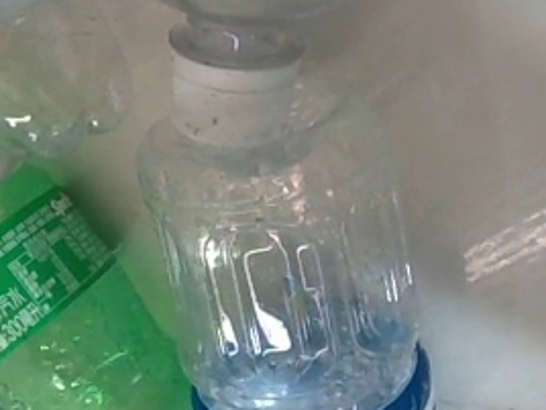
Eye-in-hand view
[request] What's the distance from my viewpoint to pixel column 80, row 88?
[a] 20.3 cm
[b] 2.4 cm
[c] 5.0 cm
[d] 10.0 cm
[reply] [a]
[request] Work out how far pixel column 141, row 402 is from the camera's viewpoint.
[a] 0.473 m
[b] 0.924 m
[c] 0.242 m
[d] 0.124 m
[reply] [c]
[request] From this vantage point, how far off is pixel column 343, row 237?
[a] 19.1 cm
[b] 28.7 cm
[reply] [a]
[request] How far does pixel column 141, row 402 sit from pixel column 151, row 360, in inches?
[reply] 0.5 in
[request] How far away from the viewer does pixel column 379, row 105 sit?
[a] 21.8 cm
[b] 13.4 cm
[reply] [a]
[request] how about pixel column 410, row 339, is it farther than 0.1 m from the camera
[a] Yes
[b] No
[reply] [a]
